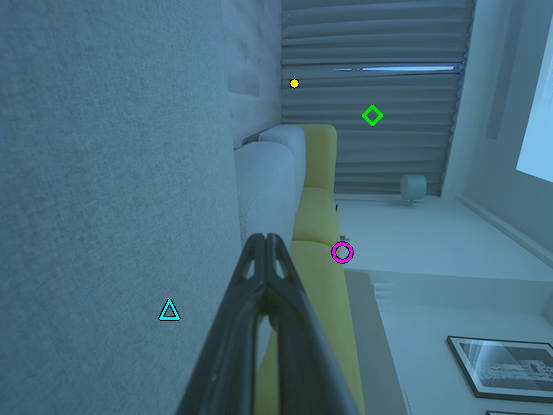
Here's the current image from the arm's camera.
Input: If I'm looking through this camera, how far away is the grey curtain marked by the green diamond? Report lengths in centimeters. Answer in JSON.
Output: {"result_cm": 344}
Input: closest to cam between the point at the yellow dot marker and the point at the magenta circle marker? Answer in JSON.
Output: {"result": "point at the magenta circle marker"}
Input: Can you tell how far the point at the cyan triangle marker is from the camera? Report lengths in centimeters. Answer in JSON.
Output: {"result_cm": 20}
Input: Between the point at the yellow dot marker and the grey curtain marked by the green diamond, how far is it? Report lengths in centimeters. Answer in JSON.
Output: {"result_cm": 99}
